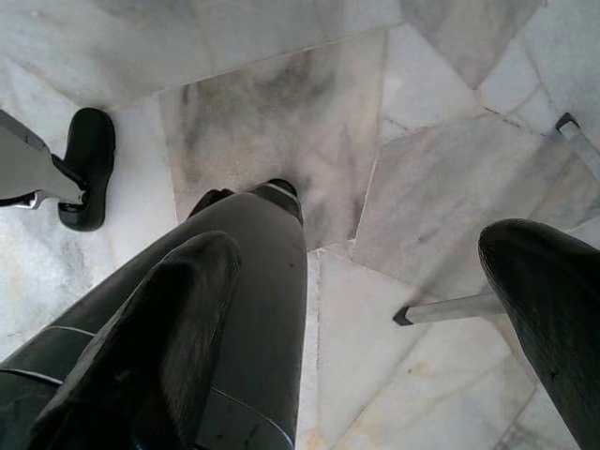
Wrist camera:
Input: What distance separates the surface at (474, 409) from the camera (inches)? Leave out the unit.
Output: 26.9
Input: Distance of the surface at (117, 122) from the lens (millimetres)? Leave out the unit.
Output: 554
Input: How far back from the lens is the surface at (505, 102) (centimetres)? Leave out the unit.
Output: 58.5
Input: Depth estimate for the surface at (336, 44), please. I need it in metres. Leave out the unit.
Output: 0.555
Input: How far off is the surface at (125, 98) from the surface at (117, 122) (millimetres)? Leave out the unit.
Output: 36
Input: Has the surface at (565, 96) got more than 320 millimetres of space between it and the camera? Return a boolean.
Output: true
